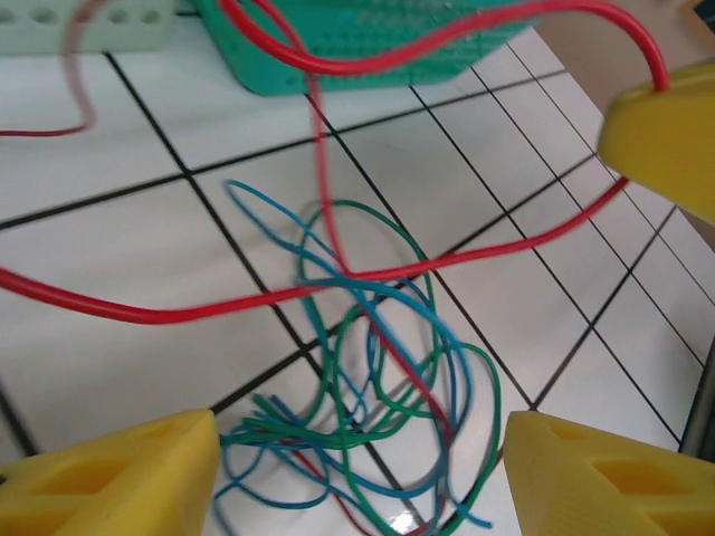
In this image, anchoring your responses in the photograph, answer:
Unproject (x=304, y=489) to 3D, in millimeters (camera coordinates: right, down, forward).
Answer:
(-20, 86, 172)

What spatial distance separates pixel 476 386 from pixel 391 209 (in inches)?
4.42

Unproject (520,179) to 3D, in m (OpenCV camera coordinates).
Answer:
(0.132, -0.073, 0.354)

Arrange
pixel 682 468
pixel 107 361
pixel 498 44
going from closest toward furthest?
pixel 682 468
pixel 107 361
pixel 498 44

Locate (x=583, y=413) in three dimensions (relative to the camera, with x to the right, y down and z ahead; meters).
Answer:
(0.140, 0.088, 0.268)

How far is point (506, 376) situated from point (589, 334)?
9.7 cm

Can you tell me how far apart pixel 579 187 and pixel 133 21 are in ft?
1.200

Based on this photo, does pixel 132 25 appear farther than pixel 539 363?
No

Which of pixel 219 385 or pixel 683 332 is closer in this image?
pixel 219 385

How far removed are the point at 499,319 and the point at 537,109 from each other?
0.860 ft

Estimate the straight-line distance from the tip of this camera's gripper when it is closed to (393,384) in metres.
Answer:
0.122

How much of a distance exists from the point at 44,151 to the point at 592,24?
597mm

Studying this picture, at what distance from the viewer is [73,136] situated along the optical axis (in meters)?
0.190

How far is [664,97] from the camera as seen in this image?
0.326ft

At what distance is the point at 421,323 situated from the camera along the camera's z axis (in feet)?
0.781

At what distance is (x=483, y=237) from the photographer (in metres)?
0.297

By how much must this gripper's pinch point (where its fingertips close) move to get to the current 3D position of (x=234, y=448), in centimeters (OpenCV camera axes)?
(-4.7, 3.3, 7.3)

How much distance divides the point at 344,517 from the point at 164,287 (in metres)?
0.117

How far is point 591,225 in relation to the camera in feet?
1.246

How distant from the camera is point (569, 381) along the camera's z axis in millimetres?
275

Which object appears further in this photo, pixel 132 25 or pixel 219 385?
pixel 132 25

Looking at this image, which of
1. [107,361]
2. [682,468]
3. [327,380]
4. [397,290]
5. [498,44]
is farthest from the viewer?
[498,44]

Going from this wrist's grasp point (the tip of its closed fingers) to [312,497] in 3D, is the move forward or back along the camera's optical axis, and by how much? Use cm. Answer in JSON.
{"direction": "forward", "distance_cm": 7.8}

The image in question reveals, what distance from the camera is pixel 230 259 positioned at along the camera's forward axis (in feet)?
0.657

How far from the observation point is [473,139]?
34.7cm

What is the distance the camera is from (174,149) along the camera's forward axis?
0.211 metres

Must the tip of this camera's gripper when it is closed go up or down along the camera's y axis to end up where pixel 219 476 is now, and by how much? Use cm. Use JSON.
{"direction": "down", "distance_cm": 4.1}
